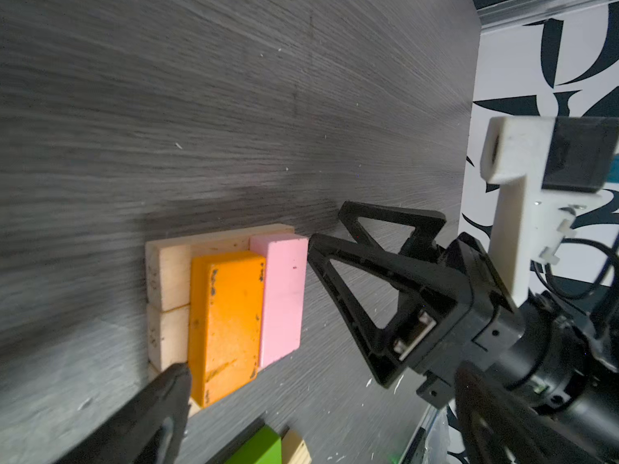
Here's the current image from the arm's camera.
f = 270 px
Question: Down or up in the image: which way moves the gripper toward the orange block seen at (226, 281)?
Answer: Up

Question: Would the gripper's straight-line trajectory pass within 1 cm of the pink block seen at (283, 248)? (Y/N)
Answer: N

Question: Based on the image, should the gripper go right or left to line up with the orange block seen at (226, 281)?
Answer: Left

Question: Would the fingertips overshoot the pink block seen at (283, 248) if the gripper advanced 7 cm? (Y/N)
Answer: Y

